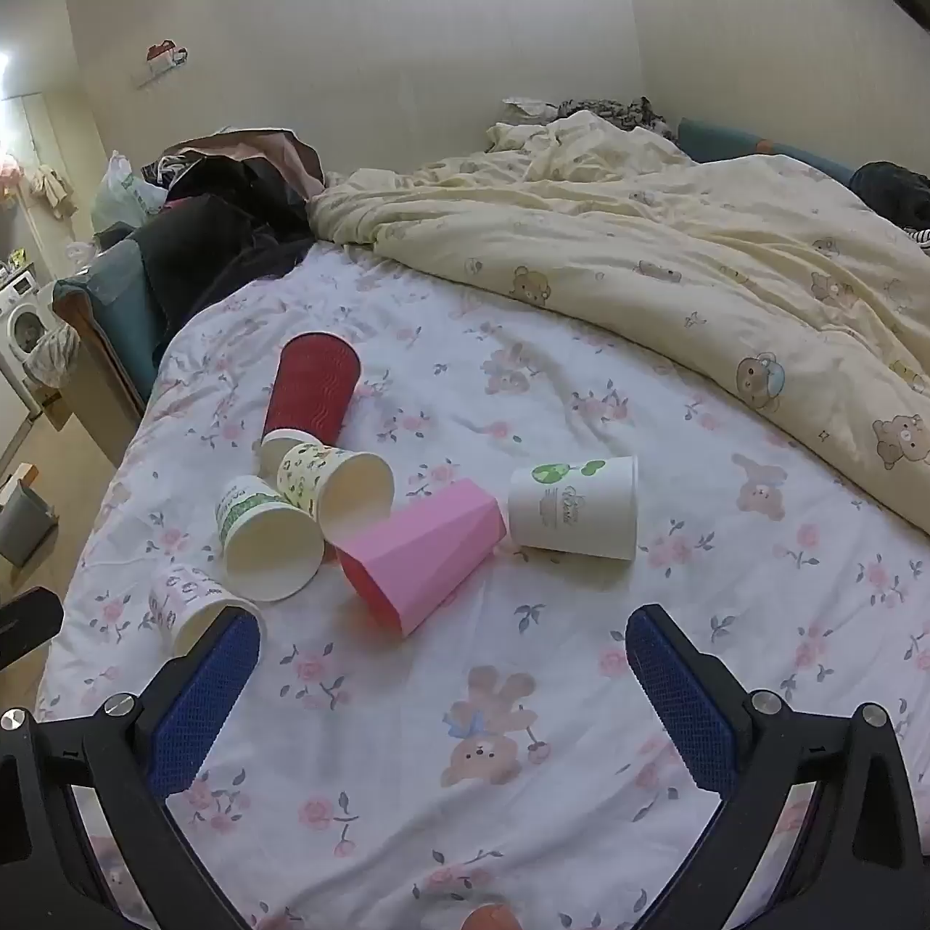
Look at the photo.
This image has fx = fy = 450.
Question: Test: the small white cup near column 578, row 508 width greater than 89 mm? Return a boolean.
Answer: False

